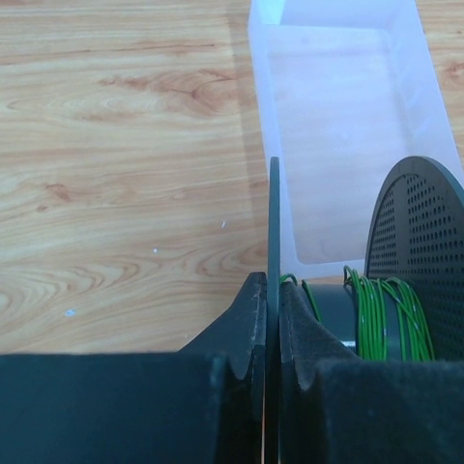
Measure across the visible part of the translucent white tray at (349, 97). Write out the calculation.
Physical size ≈ 17.9 cm
Edges: (264, 142), (447, 116)
Size in the image = sqrt((447 - 264)^2 + (142 - 116)^2) = 185 px
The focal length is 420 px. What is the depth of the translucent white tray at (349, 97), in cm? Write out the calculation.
Depth = focal length * physical size / size in the image = 420 * 17.9 / 185 = 40.6 cm
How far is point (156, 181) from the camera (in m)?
0.384
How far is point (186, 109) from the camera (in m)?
0.412
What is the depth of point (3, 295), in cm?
33.0
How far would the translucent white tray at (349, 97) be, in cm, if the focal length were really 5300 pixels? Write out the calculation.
Depth = focal length * physical size / size in the image = 5300 * 17.9 / 185 = 512.8 cm
